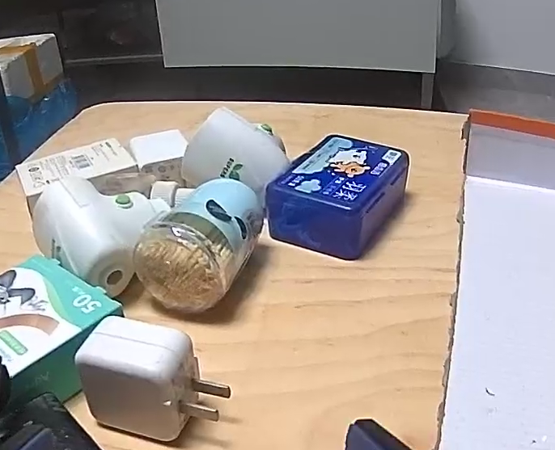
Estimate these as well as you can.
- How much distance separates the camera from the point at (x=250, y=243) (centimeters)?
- 30.1 centimeters
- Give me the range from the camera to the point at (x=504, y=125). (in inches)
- 14.9 inches
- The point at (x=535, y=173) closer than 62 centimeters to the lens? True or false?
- true
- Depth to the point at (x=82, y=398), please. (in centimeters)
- 24.0 centimeters
